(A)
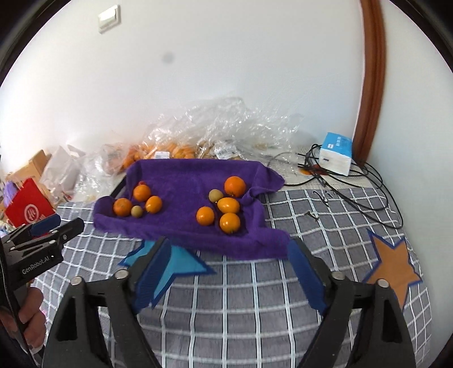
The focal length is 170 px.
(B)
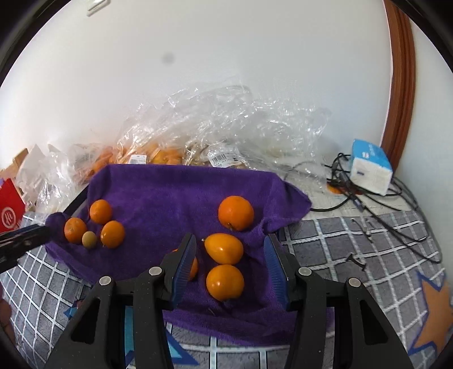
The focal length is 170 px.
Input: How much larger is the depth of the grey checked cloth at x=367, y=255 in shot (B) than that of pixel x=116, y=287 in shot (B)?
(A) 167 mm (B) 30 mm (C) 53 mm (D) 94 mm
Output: D
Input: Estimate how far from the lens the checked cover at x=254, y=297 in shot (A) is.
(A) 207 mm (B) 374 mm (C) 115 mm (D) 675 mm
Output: A
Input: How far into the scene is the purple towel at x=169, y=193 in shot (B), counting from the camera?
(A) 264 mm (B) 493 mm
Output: A
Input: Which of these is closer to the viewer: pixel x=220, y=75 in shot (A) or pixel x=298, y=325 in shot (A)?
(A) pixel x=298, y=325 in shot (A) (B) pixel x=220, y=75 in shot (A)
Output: A
